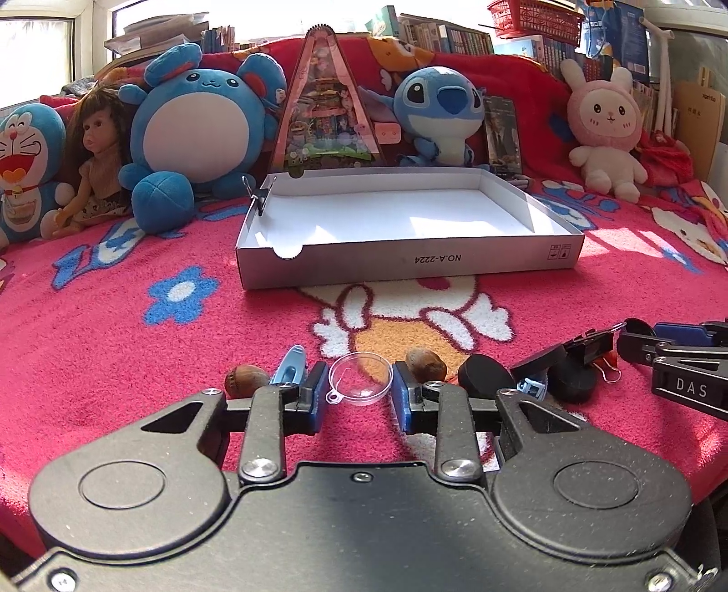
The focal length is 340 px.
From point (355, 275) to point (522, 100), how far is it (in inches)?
21.47

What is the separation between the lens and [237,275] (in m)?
0.265

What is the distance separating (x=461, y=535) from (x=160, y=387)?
0.584 feet

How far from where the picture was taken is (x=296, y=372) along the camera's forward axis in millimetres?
157

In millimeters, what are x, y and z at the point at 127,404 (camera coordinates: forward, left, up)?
(148, 131, -66)

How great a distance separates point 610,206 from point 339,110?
46.1 cm

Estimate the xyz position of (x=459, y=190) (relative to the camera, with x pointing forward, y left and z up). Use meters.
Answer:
(0.449, -0.136, 0.135)

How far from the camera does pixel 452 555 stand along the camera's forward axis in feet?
0.124

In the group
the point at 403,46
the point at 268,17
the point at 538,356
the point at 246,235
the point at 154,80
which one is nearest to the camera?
the point at 538,356

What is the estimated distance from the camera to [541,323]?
216 millimetres

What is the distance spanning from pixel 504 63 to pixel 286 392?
2.224 feet

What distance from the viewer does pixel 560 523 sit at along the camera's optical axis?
3.9 centimetres

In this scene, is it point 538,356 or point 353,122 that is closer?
point 538,356

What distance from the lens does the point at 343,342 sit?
200mm

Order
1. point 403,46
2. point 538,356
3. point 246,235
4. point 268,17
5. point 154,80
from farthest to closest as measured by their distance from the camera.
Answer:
point 268,17 > point 403,46 > point 154,80 > point 246,235 > point 538,356

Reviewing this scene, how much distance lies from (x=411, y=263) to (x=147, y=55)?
562 mm

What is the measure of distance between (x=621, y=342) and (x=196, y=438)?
0.754 ft

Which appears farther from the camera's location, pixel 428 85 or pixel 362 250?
pixel 428 85

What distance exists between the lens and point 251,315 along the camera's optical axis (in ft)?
0.729

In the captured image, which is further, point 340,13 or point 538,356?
point 340,13

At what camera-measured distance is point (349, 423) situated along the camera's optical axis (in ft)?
0.495

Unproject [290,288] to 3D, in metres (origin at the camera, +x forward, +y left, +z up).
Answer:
(0.248, 0.052, -0.002)

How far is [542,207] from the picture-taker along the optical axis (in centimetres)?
32.5
